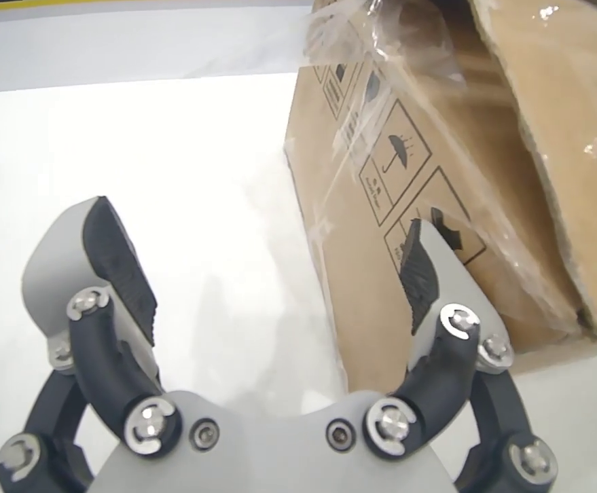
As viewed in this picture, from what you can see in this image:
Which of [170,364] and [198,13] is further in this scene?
[198,13]

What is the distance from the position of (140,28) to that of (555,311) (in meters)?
1.97

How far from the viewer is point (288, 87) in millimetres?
377

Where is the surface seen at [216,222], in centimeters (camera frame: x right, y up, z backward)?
(-6.7, 2.0, -26.3)

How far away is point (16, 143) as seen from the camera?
0.26m

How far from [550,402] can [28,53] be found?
191.0 centimetres

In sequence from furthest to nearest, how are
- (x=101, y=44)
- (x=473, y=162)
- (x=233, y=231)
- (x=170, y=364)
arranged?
(x=101, y=44), (x=233, y=231), (x=170, y=364), (x=473, y=162)

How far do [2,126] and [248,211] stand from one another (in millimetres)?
248

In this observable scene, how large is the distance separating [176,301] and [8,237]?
13.8cm

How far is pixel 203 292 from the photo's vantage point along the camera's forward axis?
233 millimetres

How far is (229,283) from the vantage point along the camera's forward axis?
9.48 inches

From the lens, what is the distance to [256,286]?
0.802 feet

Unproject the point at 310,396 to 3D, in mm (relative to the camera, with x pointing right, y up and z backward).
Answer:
(7, -95, -217)

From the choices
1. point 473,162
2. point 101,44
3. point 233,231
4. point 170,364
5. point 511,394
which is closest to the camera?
point 511,394

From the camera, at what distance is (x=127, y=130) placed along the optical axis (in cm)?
29.3

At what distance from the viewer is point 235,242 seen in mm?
258

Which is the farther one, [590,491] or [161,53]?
[161,53]

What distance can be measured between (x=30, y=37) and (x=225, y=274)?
1.83m

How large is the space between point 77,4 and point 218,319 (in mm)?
2117

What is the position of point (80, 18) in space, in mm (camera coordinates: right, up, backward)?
(-1102, 1143, -1393)

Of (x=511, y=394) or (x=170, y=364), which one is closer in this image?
(x=511, y=394)

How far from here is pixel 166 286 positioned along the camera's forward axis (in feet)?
0.75

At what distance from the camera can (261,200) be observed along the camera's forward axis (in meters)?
0.28
